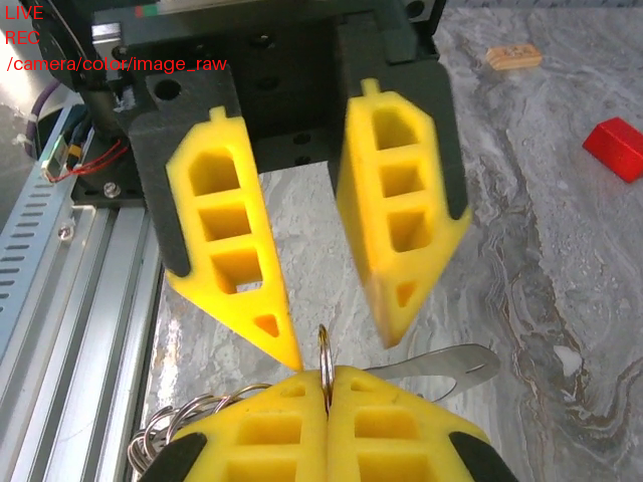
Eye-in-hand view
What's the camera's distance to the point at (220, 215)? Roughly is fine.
Depth: 94 mm.
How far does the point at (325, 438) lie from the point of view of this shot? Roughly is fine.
Roughly 62 mm from the viewpoint.
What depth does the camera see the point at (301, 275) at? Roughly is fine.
The camera is 307 mm from the point at (301, 275).
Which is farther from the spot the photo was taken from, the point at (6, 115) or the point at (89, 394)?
The point at (6, 115) sits farther back.
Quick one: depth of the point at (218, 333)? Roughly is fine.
That's 277 mm.
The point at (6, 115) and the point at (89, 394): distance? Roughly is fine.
My estimate is 321 mm.
